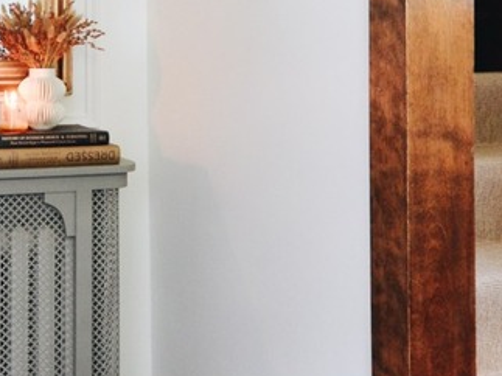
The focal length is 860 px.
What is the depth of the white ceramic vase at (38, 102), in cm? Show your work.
Edge pixels: (41, 68), (41, 128)
True size ≈ 15.8 cm
Apparent size = 128 - 68 = 60 px
Depth = focal length * true size / apparent size = 860 * 15.8 / 60 = 226.5 cm
